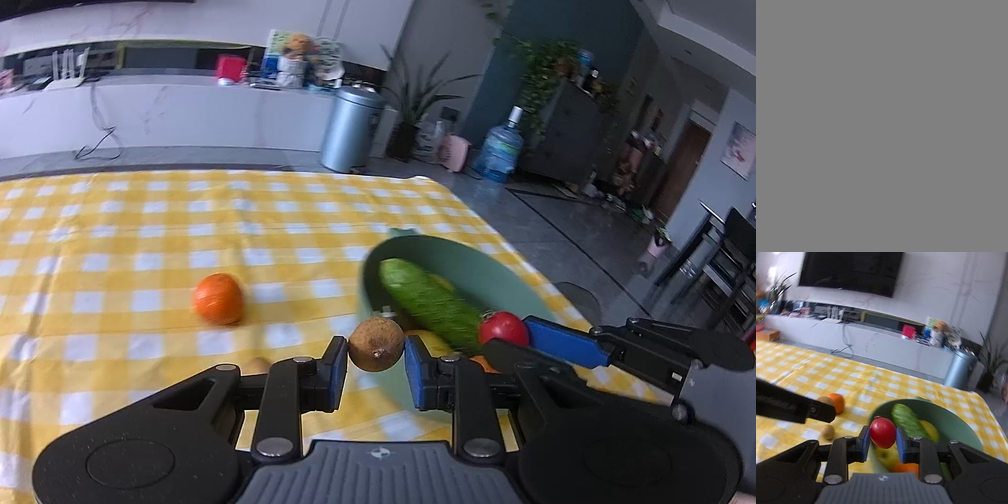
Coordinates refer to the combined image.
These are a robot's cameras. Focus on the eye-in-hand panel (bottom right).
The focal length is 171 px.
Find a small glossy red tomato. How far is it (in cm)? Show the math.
Location: (883, 436)
Opposite edges: (883, 417), (883, 448)
Size in the image = 448 - 417 = 31 px
True size ≈ 2.6 cm
Depth = focal length × true size / size in the image = 171 × 2.6 / 31 = 14.3 cm
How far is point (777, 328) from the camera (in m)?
1.736
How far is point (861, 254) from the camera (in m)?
1.396
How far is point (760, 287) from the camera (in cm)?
168.6
